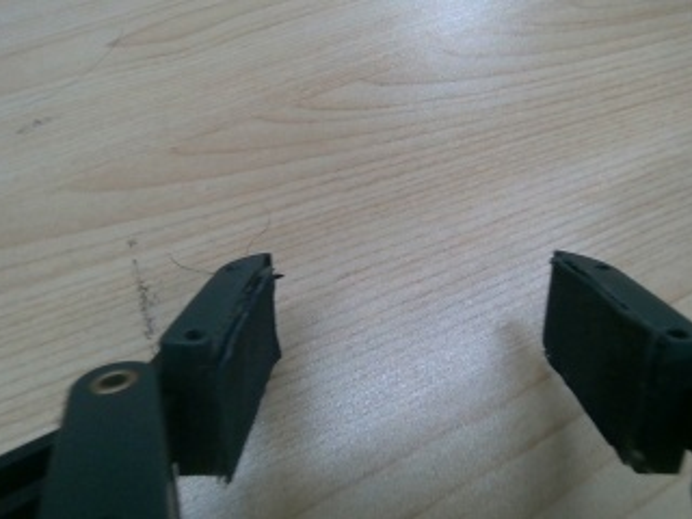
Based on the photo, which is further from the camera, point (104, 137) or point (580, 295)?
point (104, 137)

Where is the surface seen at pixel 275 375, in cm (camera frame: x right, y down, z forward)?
(-1.6, 2.7, 11.2)

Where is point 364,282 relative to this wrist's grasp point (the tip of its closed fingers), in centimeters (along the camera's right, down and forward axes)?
(-0.9, -0.2, 0.8)

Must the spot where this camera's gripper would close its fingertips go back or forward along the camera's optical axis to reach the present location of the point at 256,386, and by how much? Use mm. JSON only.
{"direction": "back", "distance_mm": 30}

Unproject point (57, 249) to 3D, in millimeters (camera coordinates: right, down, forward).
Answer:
(-79, -3, 130)

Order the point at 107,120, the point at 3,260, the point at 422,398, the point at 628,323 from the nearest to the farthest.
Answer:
the point at 628,323 → the point at 422,398 → the point at 3,260 → the point at 107,120

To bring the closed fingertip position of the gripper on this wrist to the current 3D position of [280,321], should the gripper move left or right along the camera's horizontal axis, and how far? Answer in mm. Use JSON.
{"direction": "left", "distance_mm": 30}

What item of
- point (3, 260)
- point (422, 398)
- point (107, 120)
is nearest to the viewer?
point (422, 398)

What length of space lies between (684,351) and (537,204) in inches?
2.81

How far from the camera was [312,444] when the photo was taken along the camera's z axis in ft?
0.342

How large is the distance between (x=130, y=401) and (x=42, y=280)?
0.083m

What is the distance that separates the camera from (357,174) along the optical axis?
0.447ft

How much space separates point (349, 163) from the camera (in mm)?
138

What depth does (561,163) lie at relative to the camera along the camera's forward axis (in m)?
0.134

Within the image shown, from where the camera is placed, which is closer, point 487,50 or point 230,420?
point 230,420

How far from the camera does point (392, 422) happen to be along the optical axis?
10.5 centimetres

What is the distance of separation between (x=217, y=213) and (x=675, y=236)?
0.410 feet

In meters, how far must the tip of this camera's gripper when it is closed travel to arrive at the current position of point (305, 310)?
0.025

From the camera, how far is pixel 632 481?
0.316 feet

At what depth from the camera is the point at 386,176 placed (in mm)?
135

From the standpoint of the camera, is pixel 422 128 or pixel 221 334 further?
pixel 422 128

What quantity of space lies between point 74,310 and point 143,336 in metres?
0.021

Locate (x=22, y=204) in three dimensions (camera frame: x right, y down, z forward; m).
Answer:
(-0.093, -0.016, 0.138)

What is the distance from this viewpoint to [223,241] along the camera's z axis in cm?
12.9

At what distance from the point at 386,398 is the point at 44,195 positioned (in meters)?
0.113

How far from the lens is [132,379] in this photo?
0.219 ft

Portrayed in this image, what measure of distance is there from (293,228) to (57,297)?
0.063 m
